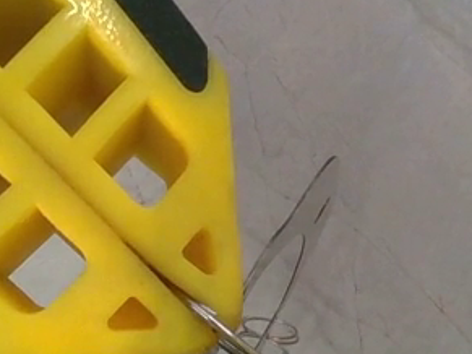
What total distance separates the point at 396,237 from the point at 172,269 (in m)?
0.24

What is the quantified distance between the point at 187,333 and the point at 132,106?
31 mm

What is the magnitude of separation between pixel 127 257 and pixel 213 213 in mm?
13

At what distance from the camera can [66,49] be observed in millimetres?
74

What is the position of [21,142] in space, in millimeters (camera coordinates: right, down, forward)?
(-24, -4, 72)

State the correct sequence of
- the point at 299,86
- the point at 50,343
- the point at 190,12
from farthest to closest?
the point at 190,12
the point at 299,86
the point at 50,343

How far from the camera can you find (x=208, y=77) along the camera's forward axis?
0.269 ft

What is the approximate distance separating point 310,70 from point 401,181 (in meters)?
0.08

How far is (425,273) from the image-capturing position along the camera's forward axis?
299mm

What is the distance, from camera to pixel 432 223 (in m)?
0.31

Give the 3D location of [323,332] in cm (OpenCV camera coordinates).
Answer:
(3.9, 6.8, 28.1)

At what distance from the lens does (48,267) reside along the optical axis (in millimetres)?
289

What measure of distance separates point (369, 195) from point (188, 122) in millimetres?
249

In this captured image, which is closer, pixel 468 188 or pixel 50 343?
pixel 50 343

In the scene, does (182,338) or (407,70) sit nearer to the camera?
(182,338)

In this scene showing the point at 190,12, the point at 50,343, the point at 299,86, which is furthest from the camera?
the point at 190,12

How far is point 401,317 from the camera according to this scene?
0.29 metres

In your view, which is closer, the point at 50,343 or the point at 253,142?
the point at 50,343

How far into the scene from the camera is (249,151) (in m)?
0.33

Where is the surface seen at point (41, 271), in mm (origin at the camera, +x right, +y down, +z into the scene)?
(-88, 43, 288)

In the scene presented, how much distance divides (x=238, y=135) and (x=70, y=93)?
9.90 inches

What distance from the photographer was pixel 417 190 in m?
0.32

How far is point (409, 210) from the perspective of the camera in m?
0.32
